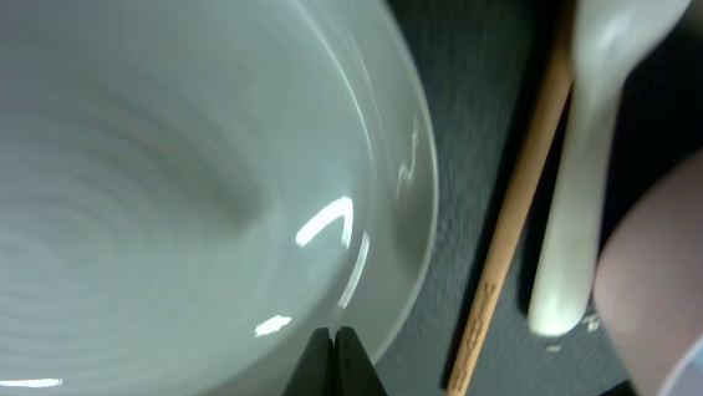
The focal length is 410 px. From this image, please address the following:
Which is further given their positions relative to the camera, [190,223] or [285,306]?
[285,306]

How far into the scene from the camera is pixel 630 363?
0.427ft

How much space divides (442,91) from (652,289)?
0.275ft

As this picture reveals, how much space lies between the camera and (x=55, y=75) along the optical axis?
0.288 feet

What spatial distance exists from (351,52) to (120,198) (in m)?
0.071

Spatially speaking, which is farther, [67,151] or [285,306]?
[285,306]

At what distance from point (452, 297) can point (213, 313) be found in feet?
0.277

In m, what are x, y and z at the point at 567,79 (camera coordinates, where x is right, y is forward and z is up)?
(0.055, 0.105, 0.030)

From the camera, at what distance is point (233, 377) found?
0.471 ft

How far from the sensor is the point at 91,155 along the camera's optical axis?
9.8 cm

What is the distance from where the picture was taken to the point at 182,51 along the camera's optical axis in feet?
0.297

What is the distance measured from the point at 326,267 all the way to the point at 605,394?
0.178 m

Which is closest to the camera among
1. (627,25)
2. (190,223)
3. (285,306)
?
(627,25)

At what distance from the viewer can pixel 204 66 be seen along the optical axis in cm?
9.3

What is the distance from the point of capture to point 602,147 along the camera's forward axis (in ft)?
0.384

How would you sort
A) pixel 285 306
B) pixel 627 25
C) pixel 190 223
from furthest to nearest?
pixel 285 306
pixel 190 223
pixel 627 25

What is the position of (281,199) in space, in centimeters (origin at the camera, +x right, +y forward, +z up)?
(-2.0, 11.4, -0.1)

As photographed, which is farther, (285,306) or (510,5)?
(285,306)

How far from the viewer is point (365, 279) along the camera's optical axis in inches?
5.33

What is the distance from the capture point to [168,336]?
0.129 m

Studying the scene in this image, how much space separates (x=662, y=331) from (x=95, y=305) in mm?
163

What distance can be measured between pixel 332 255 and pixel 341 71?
5.6 centimetres

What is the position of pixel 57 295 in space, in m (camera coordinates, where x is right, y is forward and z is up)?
(-0.086, 0.114, -0.029)
